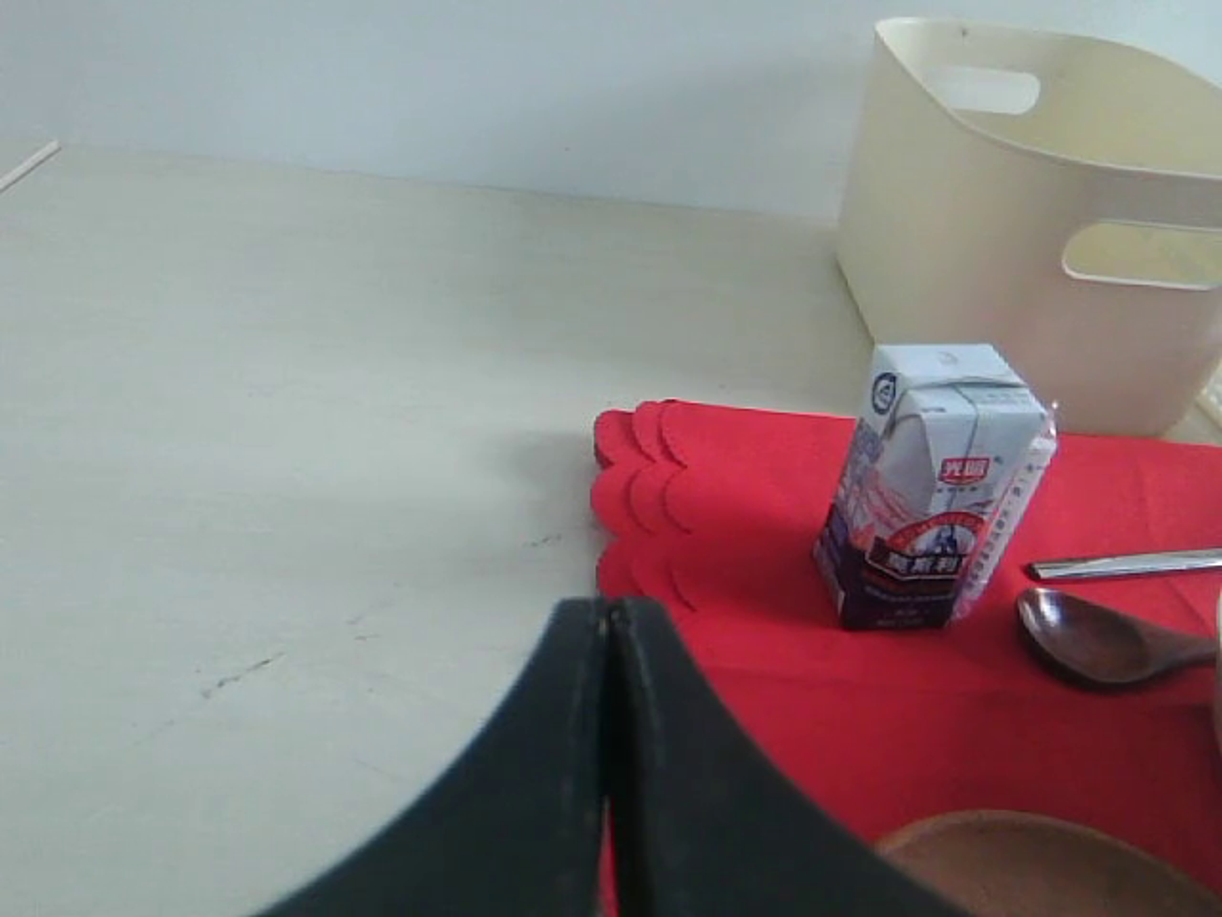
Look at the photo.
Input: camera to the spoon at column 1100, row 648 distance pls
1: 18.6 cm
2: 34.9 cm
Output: 2
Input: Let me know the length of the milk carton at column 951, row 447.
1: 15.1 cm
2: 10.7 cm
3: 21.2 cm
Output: 2
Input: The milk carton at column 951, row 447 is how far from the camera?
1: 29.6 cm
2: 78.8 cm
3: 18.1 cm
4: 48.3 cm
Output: 1
